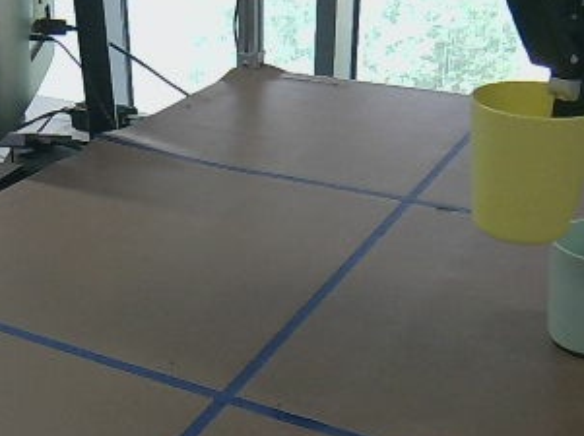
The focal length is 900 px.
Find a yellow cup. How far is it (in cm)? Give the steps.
Pixel: (532, 154)
Edges: (539, 82), (539, 243)
Size in the image = 243 - 82 = 161 px
True size ≈ 9.6 cm
Depth = focal length × true size / size in the image = 900 × 9.6 / 161 = 53.7 cm
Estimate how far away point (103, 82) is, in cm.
123.4
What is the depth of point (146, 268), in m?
0.81
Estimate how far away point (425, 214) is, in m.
0.90
